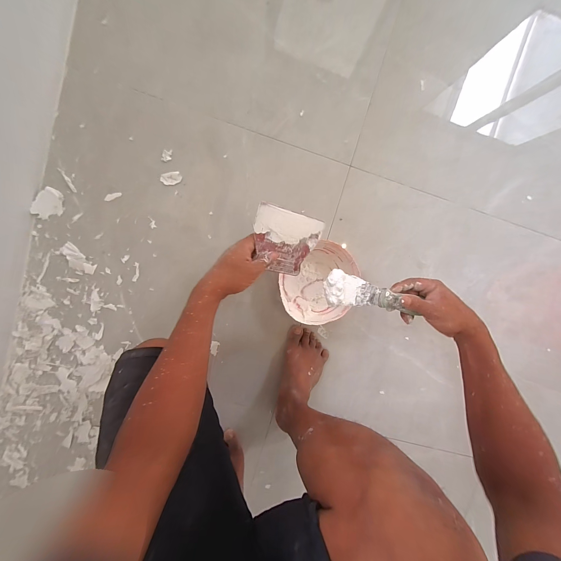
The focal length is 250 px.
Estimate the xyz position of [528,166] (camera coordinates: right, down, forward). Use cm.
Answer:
(58.3, -26.9, 58.1)

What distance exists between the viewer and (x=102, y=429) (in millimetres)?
352

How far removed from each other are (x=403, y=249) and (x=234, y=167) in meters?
0.43

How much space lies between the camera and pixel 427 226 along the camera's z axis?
22.87 inches

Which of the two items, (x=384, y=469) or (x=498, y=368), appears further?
(x=498, y=368)

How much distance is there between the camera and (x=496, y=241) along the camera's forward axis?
0.59 metres

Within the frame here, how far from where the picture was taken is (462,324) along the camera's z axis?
37.3cm

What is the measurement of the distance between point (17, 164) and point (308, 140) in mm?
556

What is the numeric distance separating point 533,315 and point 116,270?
1.00 meters

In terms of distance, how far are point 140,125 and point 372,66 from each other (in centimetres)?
50.1

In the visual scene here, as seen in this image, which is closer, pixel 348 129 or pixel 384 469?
pixel 384 469

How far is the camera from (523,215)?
23.08 inches

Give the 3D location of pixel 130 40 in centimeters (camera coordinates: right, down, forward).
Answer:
(-29.2, -46.6, 48.0)

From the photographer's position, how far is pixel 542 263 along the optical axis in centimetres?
60.7

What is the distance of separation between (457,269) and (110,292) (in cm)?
79.6

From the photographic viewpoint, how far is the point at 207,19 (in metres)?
0.51

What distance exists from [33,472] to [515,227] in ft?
4.11

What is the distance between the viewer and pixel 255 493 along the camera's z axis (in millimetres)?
608

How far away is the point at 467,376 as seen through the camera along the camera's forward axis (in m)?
0.38

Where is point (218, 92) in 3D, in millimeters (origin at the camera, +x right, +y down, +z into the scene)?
(-128, -387, 509)

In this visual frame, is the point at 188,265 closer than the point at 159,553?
No

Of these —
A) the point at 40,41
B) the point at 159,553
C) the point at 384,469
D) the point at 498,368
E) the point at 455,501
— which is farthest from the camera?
the point at 455,501

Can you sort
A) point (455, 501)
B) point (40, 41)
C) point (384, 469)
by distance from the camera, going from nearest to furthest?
point (384, 469)
point (40, 41)
point (455, 501)
